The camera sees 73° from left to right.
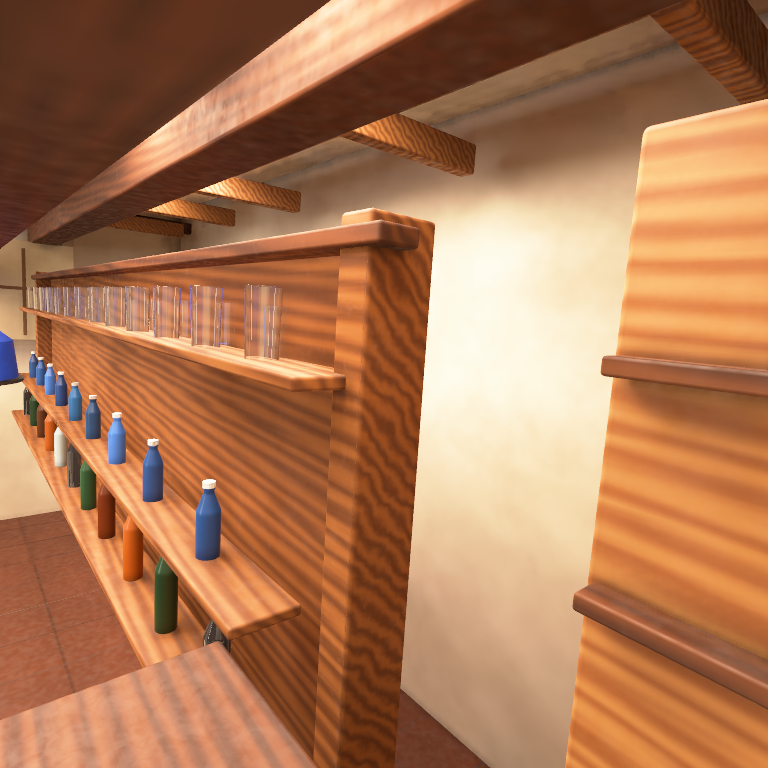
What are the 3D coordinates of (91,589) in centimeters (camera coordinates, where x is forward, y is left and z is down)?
(420.5, 238.4, 167.5)

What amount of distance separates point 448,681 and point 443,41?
10.253 ft

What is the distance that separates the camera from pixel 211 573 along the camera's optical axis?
1.320m

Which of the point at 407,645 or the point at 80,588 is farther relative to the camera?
the point at 80,588

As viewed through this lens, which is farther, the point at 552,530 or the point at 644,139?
the point at 552,530

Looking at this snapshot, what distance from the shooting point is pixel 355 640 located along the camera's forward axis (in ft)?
3.472

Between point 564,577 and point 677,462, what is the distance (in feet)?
6.634

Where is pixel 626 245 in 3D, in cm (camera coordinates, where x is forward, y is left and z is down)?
(211.9, -99.6, -56.9)

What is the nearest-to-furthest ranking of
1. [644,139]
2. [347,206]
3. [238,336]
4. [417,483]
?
[644,139] < [238,336] < [417,483] < [347,206]

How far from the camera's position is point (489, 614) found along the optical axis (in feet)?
8.969

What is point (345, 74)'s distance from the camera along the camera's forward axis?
1061 mm

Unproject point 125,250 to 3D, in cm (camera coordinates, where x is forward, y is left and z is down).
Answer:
(576.4, 288.9, -149.2)

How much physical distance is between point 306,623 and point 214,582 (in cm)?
27.6

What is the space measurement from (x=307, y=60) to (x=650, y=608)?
122.8cm

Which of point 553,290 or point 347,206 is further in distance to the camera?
point 347,206

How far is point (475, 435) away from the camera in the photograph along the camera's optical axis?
2.766 meters

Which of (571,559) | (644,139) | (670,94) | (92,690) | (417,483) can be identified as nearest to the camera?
(644,139)

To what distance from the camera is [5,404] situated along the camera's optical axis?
207.04 inches

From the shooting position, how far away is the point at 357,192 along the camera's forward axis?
3.484 metres

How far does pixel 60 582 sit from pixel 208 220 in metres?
3.255

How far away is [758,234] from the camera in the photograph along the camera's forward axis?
1.745 feet

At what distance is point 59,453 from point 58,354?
1.671 metres

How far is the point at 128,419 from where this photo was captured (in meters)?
2.699
